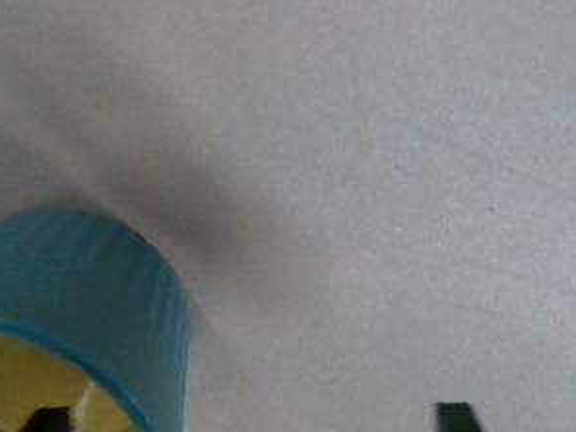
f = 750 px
1. For this image, is pixel (80, 233) less than 9 centimetres away from the camera?
nope
2. What's the camera depth reading for pixel (204, 417)? Reply in plain English.
That's 23.5 centimetres.
3. How far from the camera would you say pixel (571, 150) is? Reply in plain English.
22.5 centimetres or so.
4. Depth comparison between pixel (97, 138) and pixel (66, 258): which is farther? Reply in plain English.
Pixel (97, 138) is deeper.
5. How far from the camera would you say pixel (332, 293) is? Reply in plain English.
It's roughly 23.0 centimetres from the lens.
6. How far does pixel (117, 10) lie from the point of view of this shot? Reply in plain English.
Approximately 20.4 centimetres.
